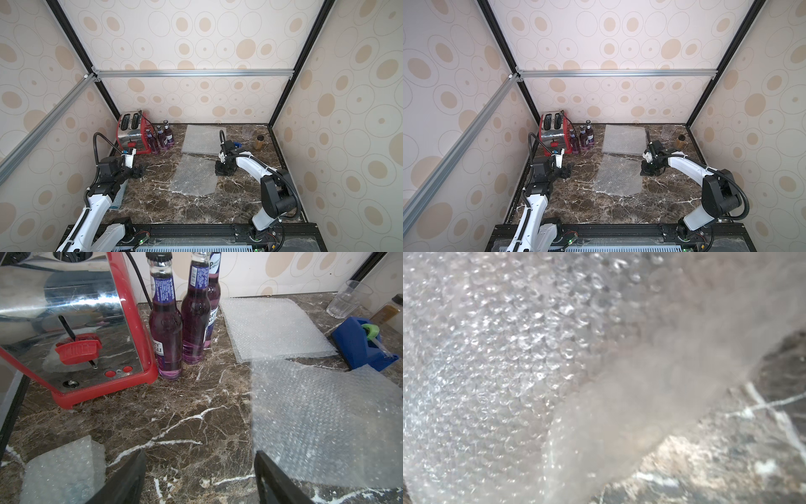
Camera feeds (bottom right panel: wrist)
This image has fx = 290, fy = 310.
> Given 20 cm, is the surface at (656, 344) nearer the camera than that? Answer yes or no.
Yes.
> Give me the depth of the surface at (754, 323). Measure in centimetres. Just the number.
13.6
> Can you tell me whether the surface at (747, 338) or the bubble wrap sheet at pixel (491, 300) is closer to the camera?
surface at (747, 338)
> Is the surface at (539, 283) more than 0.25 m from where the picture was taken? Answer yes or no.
No.
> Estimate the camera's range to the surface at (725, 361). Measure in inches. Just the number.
5.6
